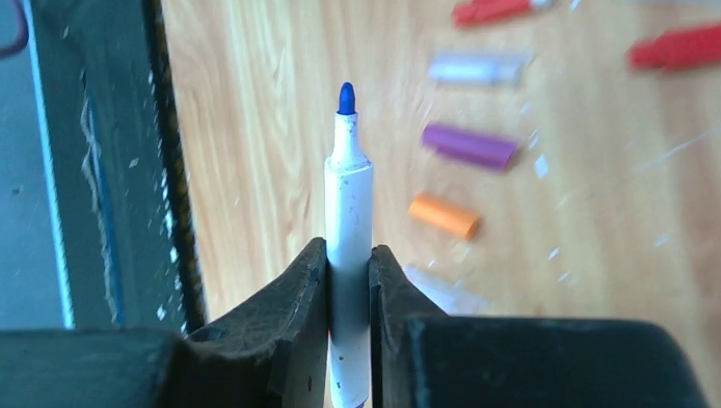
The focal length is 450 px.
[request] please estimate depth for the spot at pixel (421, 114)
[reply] 21.6 cm.
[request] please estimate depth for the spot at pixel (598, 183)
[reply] 18.3 cm.
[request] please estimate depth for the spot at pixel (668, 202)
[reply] 17.2 cm.
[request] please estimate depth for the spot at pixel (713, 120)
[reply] 16.4 cm.
